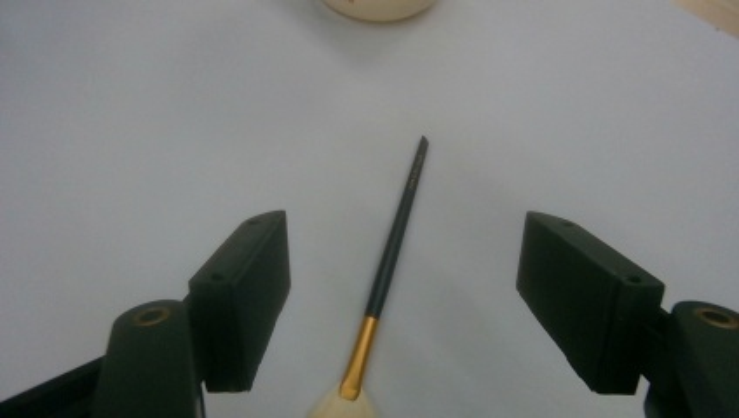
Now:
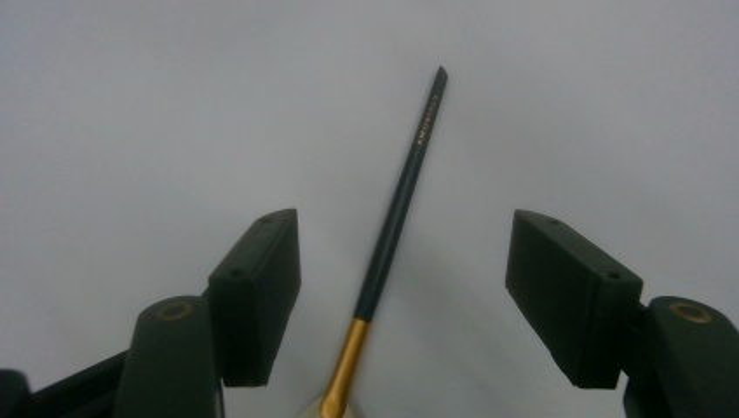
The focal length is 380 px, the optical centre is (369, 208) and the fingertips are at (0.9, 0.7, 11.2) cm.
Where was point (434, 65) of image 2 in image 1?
[418, 134]
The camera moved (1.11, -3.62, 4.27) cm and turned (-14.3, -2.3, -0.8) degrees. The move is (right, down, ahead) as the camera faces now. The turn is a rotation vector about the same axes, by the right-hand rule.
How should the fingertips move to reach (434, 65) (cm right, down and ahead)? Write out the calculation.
In image 1: (418, 134)
Lens distortion: small
With the camera's turn undone = (418, 134) rotated by (14.3, 2.3, 0.8) degrees = (440, 28)
Disparity in y = 28 - 65 = -37 px
Pixels from centre = 28 - 208 = -180 px
Depth = (focal length * move down - pixels from centre * move ahead) / disparity = (380 * (-3.62) - (-180) * 4.27) / (-37) = (-1375.6 - (-768.6)) / (-37) = -607 / (-37) = 16.4 cm
Right of the camera = (x - centre x) * depth / focal length = (434 - 369) * 16.4 / 380 = 2.8 cm
Down from the camera = (y - centre y) * depth / focal length = (65 - 208) * 16.4 / 380 = -6.2 cm
Offset = (right, down, depth) - fingertips = (2.8, -6.2, 16.4) - (0.9, 0.7, 11.2) = (1.9, -6.9, 5.2) cm
Is that point where the fingertips would close? no
